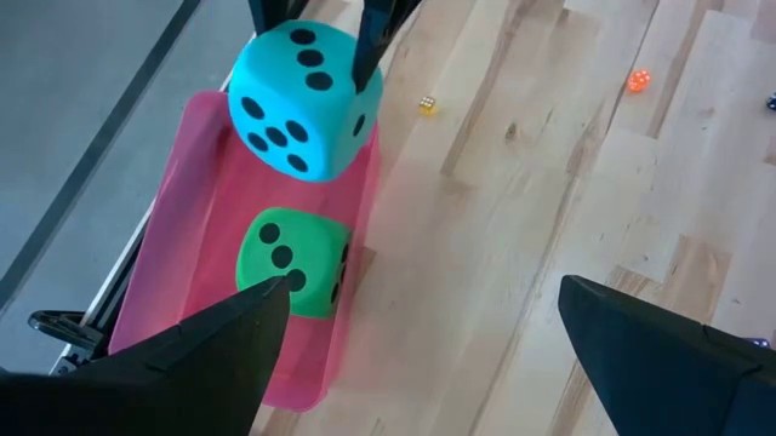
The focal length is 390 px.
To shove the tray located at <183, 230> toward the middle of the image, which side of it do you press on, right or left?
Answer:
left
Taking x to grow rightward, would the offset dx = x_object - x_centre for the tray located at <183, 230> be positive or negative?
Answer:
negative
